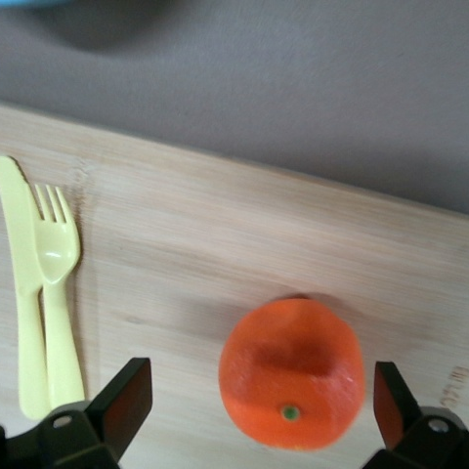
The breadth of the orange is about 7.0 centimetres.
